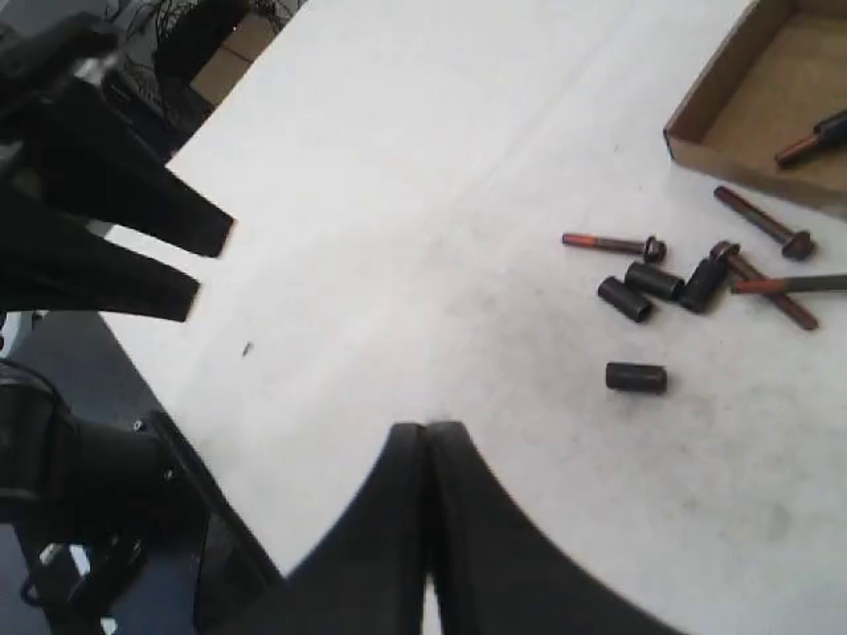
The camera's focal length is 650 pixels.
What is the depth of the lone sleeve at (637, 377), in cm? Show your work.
True size: about 3.7 cm
Edges: (605, 375), (667, 379)
Size in pixels = sqrt((667 - 605)^2 + (379 - 375)^2) = 62 px
Distance from the camera = focal length * true size / size in pixels = 650 * 3.7 / 62 = 38.8 cm
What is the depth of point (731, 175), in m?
0.43
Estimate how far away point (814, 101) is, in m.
0.44
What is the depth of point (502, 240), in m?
0.51
